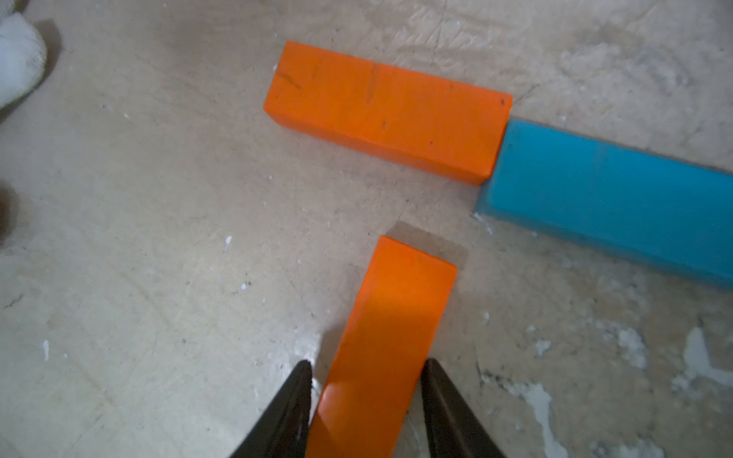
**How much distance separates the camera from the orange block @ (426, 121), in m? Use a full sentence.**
The camera is separated from the orange block @ (426, 121) by 0.092 metres.

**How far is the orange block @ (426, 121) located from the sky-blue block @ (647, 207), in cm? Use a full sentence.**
The distance separating the orange block @ (426, 121) and the sky-blue block @ (647, 207) is roughly 7.3 centimetres.

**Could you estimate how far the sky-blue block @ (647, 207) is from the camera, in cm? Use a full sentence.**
The depth of the sky-blue block @ (647, 207) is 8.0 centimetres.

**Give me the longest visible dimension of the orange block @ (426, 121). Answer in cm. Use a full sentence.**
The object referred to as the orange block @ (426, 121) is roughly 8.8 centimetres long.

